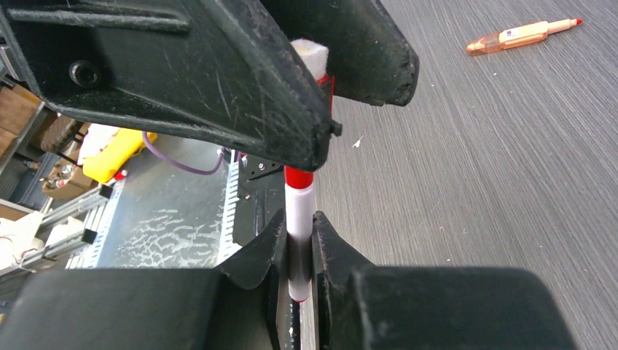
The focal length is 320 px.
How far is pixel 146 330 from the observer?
0.030 metres

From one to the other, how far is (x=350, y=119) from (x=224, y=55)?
42.7cm

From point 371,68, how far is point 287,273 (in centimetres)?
7.9

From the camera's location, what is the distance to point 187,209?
564 mm

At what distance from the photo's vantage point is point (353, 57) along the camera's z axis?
8.7cm

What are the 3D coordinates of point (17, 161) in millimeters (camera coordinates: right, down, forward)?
(-3072, -186, 3331)

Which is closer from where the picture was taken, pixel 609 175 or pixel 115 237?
pixel 609 175

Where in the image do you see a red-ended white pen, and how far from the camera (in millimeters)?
(300, 200), 104 millimeters

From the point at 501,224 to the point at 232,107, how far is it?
0.317 meters

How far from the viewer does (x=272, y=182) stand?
487 mm

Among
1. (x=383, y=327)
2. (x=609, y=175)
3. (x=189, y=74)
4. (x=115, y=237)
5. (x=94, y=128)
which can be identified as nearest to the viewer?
(x=383, y=327)

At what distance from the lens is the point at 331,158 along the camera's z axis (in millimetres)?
454

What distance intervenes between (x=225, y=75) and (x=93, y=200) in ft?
2.784

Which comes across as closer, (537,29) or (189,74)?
(189,74)

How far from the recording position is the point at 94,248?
2.197 feet

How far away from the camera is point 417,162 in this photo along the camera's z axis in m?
0.380

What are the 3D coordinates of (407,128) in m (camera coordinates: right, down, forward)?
(0.134, -0.065, 0.411)

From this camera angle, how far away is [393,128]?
42.3cm
